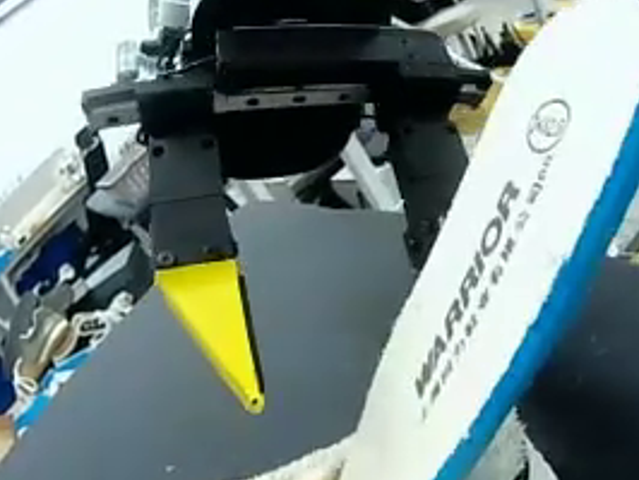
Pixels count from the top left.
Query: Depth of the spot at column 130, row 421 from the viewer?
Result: Around 373 millimetres
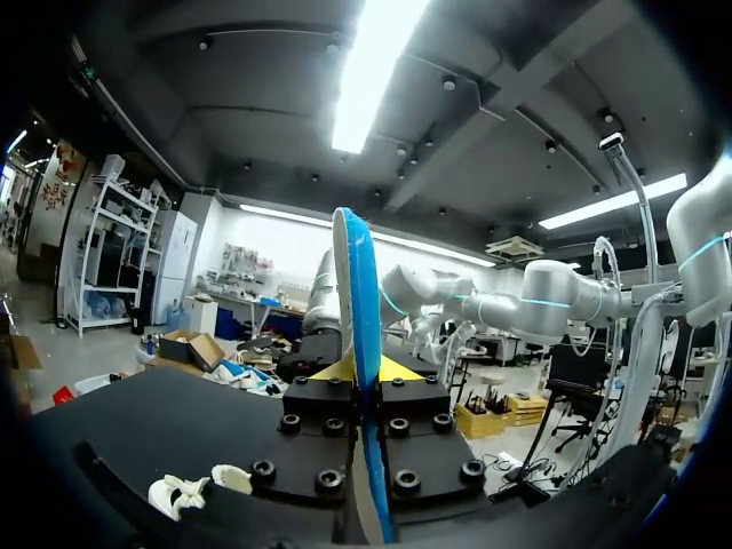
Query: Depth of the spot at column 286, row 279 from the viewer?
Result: Around 4656 millimetres
